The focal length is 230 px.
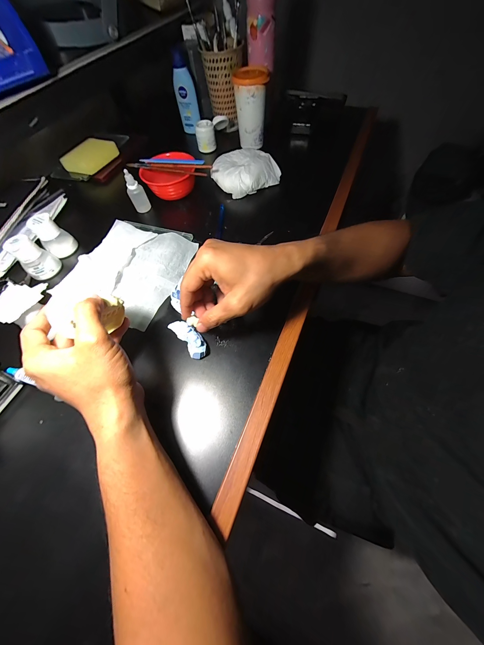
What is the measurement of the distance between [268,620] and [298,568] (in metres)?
0.167

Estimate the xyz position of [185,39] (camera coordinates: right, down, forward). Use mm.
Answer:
(-134, -676, 548)

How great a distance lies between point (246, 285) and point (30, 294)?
28.7 cm

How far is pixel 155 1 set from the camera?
505mm

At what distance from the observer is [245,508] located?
35.26 inches

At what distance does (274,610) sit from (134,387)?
0.921 metres

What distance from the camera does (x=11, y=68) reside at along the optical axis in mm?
310

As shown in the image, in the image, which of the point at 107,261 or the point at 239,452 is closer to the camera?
the point at 239,452

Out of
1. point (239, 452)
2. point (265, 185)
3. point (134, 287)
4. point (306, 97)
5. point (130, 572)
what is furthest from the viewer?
point (306, 97)

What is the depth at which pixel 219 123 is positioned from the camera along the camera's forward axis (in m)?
0.539

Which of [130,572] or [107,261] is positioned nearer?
[130,572]

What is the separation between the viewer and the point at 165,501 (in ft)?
0.607

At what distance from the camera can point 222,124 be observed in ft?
1.809

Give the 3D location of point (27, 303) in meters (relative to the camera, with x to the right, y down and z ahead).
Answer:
(-0.274, -0.025, 0.292)

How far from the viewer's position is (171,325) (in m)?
0.320

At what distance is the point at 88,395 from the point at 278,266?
21.2 centimetres

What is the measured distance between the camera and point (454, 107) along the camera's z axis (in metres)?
0.735

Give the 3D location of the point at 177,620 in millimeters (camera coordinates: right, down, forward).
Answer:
(-42, 194, 149)

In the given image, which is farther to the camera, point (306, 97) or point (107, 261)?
point (306, 97)

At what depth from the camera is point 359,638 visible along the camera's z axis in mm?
645

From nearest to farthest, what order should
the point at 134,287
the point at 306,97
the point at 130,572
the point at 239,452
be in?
1. the point at 130,572
2. the point at 239,452
3. the point at 134,287
4. the point at 306,97

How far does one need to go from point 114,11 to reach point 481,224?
66.3 cm

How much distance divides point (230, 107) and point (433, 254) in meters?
0.586
